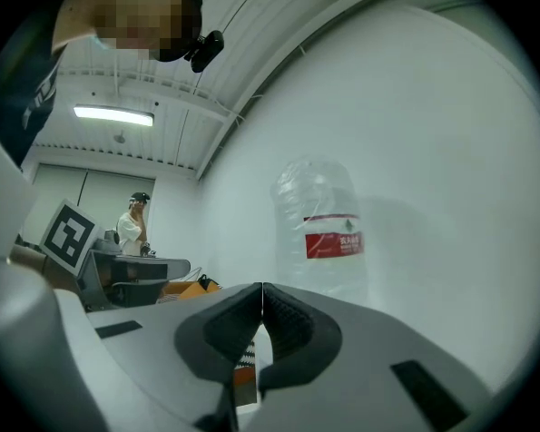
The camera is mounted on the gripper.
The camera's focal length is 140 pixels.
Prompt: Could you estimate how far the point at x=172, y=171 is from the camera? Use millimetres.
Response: 2391 millimetres

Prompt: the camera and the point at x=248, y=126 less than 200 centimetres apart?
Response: yes

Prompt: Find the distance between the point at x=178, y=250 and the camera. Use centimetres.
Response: 220 centimetres

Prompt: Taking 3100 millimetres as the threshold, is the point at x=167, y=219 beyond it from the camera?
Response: no

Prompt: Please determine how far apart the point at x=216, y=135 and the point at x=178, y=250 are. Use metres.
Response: 2.11 metres

